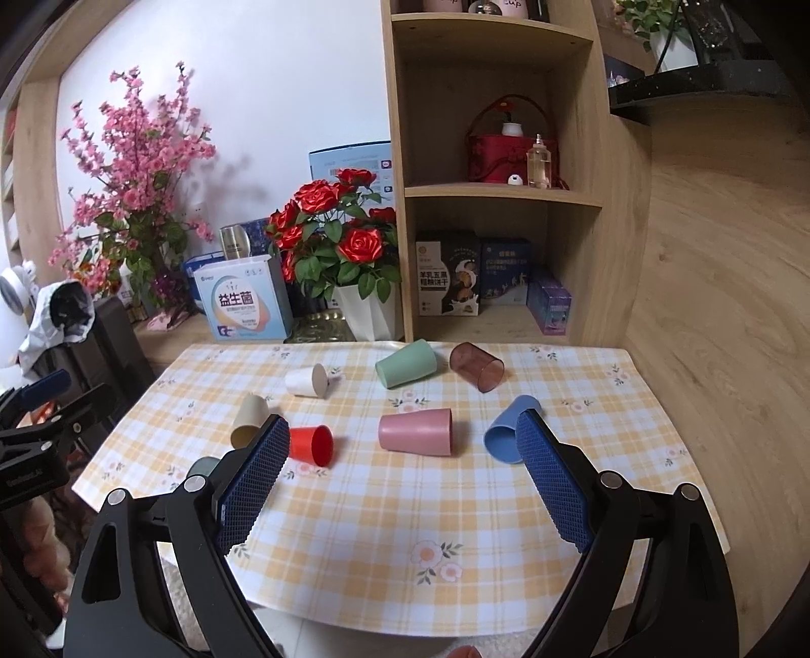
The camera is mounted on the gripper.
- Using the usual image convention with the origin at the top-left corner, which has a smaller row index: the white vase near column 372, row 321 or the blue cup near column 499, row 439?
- The white vase.
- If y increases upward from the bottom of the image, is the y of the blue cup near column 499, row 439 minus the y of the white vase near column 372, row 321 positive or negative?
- Negative.
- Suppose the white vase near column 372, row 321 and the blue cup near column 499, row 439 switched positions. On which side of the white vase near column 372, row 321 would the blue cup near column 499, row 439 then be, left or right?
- Left.
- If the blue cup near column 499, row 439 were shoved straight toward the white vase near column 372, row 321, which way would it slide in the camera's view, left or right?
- Left.
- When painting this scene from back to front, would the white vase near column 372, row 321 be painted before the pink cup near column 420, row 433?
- Yes.
